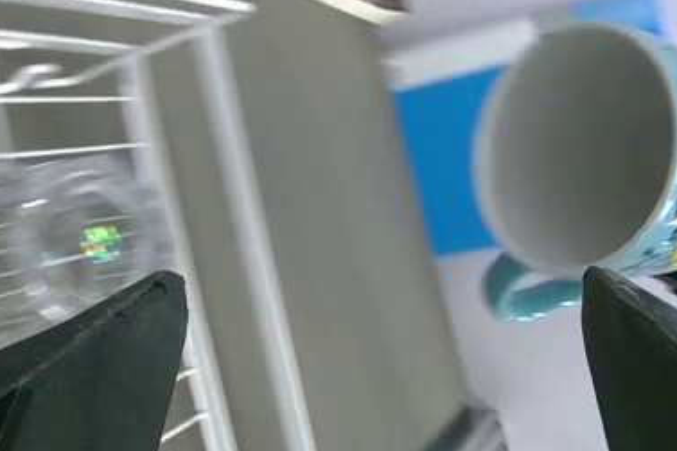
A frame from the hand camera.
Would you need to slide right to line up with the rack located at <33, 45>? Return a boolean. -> false
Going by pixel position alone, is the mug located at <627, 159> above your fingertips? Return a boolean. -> True.
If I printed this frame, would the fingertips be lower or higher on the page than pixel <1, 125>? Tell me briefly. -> In the frame, the fingertips appear lower than pixel <1, 125>.
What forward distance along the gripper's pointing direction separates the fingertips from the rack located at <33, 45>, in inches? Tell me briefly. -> 8 inches.
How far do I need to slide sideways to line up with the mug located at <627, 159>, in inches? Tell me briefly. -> It comes to 3 inches right.
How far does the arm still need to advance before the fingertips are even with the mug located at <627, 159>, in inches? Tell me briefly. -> Looks like 3 inches.
